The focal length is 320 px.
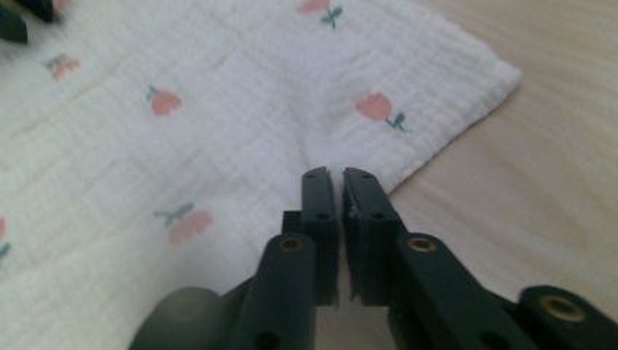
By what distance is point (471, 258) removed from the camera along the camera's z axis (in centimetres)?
10.5

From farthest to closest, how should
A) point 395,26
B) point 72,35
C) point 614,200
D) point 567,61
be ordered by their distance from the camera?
point 72,35 → point 395,26 → point 567,61 → point 614,200

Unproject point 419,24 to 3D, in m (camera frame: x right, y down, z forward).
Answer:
(0.054, -0.074, 0.155)

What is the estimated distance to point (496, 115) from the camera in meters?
0.13

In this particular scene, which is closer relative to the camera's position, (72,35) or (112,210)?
(112,210)

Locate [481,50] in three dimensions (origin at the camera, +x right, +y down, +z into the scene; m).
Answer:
(0.078, -0.056, 0.141)

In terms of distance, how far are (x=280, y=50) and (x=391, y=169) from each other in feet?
0.29

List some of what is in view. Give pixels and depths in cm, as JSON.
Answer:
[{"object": "cloth", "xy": [219, 110], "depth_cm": 15.4}]

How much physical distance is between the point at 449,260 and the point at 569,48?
5.12 inches

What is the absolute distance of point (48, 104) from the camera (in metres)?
0.18

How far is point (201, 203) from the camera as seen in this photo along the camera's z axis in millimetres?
114

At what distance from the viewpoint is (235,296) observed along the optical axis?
59 mm

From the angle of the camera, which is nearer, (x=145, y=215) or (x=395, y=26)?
(x=145, y=215)

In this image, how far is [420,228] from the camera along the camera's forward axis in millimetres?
113

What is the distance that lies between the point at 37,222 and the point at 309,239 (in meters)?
0.13

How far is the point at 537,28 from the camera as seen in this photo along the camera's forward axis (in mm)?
141

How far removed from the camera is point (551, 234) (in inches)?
4.09

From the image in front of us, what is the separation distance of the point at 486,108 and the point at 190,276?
12.6 cm
